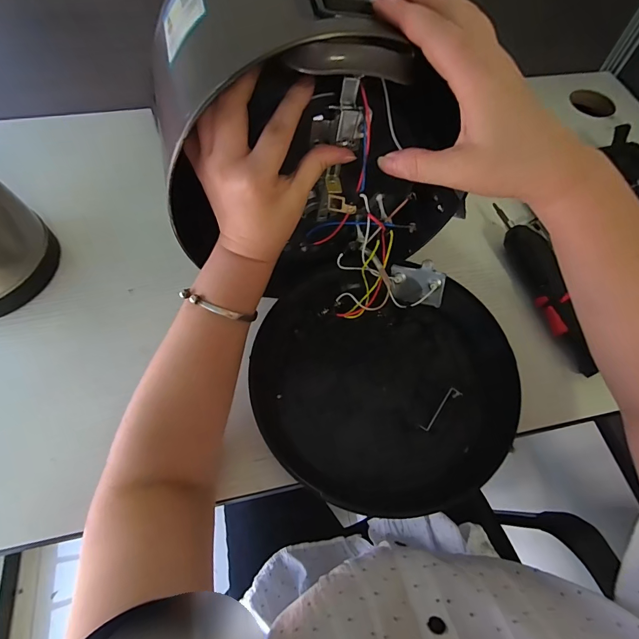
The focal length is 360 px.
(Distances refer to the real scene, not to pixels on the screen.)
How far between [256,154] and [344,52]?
7.9 centimetres

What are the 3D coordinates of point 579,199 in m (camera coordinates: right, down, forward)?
(0.152, -0.070, 0.206)

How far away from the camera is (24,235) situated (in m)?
0.405

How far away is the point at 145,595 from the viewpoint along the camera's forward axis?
0.689ft

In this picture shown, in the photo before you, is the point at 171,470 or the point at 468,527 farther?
the point at 468,527

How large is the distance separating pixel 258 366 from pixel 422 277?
0.204 meters

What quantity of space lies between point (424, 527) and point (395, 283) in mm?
348

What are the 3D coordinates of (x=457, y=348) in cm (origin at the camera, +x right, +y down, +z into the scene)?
(14.9, 3.2, 37.6)

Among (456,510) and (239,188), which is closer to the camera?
(239,188)

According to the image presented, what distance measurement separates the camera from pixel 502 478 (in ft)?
2.325

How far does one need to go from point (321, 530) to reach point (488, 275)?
44.7 centimetres

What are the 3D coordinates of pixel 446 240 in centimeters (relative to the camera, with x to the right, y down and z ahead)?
(17.3, -10.5, 48.2)

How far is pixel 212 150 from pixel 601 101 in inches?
29.04

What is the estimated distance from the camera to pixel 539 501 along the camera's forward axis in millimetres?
647

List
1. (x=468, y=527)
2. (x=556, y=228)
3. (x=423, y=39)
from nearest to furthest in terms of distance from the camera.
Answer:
1. (x=423, y=39)
2. (x=556, y=228)
3. (x=468, y=527)

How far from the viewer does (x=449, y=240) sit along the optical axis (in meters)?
0.481

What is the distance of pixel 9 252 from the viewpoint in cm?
38.8

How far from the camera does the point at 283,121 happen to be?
243 mm

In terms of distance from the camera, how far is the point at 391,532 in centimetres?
51.0

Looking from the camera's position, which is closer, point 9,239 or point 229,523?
point 9,239

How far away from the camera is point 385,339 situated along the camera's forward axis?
1.296 ft

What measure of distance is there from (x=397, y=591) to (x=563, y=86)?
2.739ft

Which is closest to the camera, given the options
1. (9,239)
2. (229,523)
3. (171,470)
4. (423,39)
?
(423,39)
